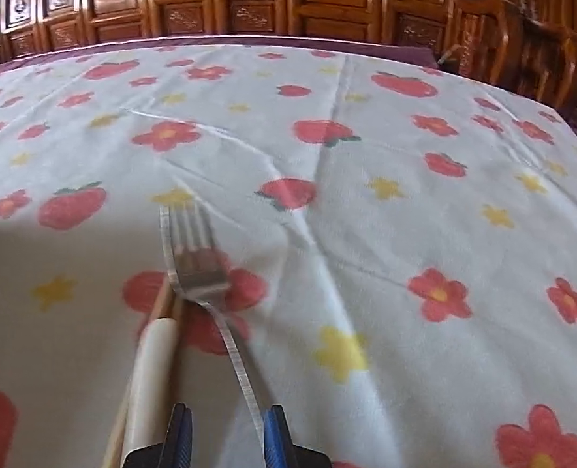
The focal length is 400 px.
[request] closer to camera: the white-handled utensil at pixel <151, 375> or the metal fork at pixel <206, 285>?
[reply] white-handled utensil
[request] So how far away from us is pixel <430, 442> in this picture? Report lengths in centimetres. Leave out the unit.
[reply] 13.5
[request] In three-dimensional space, how far apart are the metal fork at pixel <206, 285> and the white-handled utensil at pixel <151, 375>? Report lengths in centimetres. Leave out the unit.
[reply] 5.5
[request] For my depth test, please say which of pixel <465, 373> and pixel <171, 186> is the farther object.
[reply] pixel <171, 186>
[request] Which of these two is further from the camera: pixel <78, 156>, pixel <44, 286>?
[reply] pixel <78, 156>
[request] Length of the straight line joining pixel <530, 194> and pixel <78, 156>? Report lengths in centimetres. Leave out the unit.
[reply] 36.7
[request] How far off is pixel <374, 130> from whoever took this picture? Report lengths in centimetres. Leave out the unit.
[reply] 33.6
